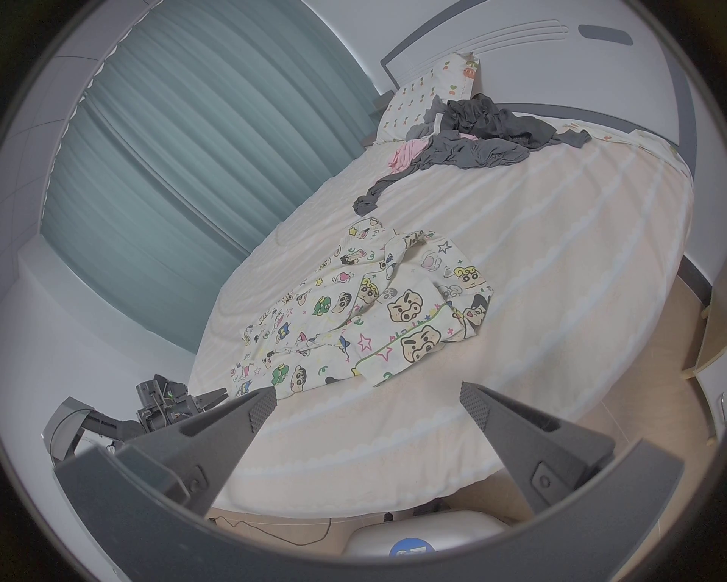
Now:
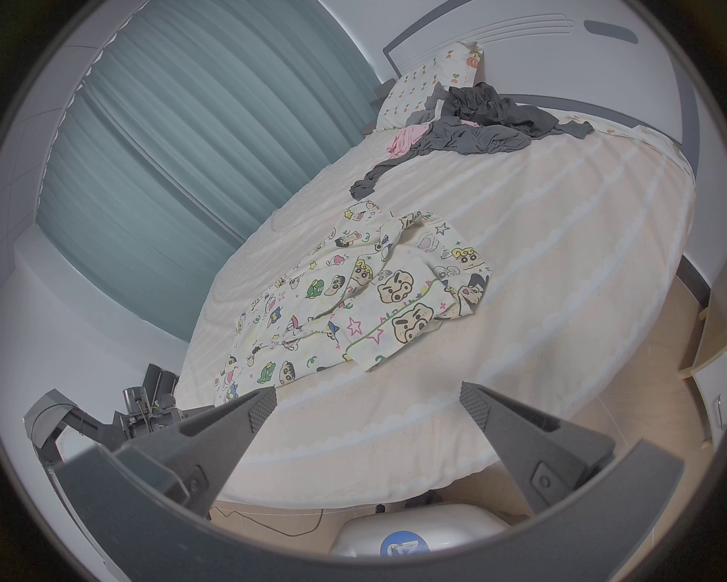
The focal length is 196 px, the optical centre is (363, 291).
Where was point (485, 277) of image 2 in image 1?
[487, 298]
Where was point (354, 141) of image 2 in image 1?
[355, 153]
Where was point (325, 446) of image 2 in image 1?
[336, 459]
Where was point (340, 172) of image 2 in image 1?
[342, 185]
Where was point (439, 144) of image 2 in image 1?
[439, 158]
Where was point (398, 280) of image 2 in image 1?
[407, 300]
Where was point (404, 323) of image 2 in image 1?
[413, 343]
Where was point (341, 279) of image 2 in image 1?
[347, 296]
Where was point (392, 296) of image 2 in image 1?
[401, 315]
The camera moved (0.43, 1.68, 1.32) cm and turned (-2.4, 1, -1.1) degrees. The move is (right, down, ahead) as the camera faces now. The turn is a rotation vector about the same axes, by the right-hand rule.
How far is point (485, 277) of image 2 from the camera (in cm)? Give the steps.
Match in image 1: (487, 298)
Lens distortion: too large to triangulate
Estimated depth: about 21.0 cm
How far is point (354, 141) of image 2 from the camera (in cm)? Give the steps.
Match in image 1: (355, 153)
Lens distortion: too large to triangulate
Estimated depth: about 136.5 cm
